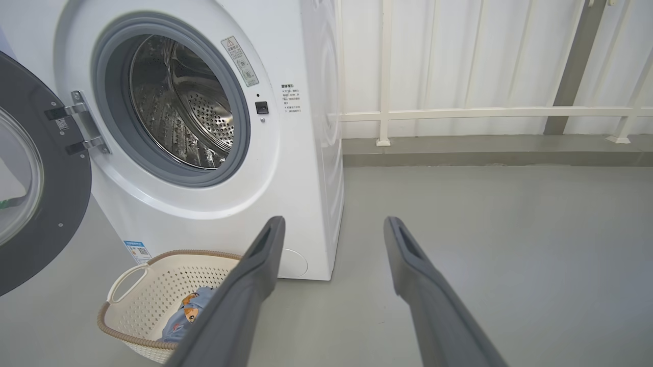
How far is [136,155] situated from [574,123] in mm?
1706

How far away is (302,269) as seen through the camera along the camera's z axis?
0.62 meters

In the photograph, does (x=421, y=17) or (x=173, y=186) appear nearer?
(x=173, y=186)

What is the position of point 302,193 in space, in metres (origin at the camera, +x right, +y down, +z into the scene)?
(-0.043, 0.021, 0.506)

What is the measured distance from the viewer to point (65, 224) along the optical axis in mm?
487

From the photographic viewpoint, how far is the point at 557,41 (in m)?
0.97

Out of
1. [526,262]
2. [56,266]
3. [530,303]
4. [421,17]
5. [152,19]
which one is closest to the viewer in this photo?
[152,19]

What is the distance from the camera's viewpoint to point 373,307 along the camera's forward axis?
57.3 cm

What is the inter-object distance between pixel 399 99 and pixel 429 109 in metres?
0.15

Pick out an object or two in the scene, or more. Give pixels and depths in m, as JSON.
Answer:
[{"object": "white railing", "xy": [485, 112], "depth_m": 1.124}]

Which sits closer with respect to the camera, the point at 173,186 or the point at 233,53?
the point at 233,53

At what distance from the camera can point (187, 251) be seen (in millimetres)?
606

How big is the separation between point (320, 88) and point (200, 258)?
19.10 inches

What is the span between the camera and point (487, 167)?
44.65 inches

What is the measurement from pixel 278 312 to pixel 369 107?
0.99 m

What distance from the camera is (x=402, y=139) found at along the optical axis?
1.32 metres

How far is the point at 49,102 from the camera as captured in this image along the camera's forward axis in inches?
17.68

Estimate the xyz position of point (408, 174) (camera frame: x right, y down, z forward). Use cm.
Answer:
(37.7, -4.1, 114.4)
